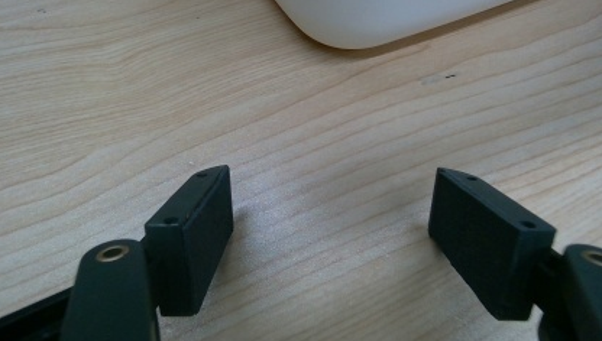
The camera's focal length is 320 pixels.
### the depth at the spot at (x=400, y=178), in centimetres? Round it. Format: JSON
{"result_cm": 12}

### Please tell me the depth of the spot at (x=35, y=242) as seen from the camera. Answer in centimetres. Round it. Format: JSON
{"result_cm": 10}

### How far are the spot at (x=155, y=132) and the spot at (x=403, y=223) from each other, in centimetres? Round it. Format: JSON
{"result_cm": 10}

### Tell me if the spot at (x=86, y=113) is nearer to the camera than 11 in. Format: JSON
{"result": true}

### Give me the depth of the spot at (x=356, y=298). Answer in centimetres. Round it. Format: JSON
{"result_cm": 10}

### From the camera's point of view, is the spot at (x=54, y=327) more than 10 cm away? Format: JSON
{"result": false}

